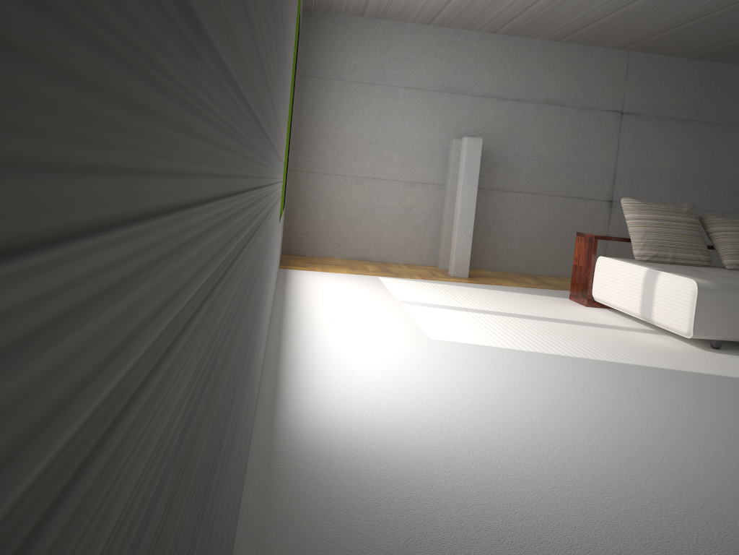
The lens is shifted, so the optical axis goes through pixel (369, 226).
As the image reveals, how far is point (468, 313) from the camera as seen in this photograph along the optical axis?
5.39 m

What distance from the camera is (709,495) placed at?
7.53 ft

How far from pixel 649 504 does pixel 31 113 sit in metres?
2.46

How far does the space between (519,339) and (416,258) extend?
4.02 meters

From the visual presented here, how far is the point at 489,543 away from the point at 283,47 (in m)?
1.69

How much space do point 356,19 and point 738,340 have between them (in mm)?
5707

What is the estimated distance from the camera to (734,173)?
8.99 meters

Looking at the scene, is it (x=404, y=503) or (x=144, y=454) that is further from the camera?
(x=404, y=503)

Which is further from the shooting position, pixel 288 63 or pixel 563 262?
pixel 563 262

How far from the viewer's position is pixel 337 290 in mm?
5881

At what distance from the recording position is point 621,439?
109 inches

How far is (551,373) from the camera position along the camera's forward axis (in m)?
3.72

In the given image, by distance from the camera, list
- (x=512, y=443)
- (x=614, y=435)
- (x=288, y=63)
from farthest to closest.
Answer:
(x=288, y=63)
(x=614, y=435)
(x=512, y=443)

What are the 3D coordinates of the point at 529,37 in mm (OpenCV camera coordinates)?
(2129, -2506, 8495)

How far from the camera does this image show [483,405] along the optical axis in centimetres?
305

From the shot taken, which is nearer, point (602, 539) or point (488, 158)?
point (602, 539)

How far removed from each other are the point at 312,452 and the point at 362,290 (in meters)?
3.73

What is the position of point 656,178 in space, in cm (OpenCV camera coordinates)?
(398, -67, 886)

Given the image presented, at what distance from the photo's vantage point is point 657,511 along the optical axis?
214 centimetres

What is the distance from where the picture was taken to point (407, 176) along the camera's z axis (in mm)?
8444

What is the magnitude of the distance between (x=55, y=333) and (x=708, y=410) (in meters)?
3.73

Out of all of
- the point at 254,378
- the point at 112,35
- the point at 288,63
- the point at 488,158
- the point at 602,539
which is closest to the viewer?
the point at 112,35

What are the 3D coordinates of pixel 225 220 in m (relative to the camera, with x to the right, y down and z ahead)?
(-0.17, -0.01, 0.74)
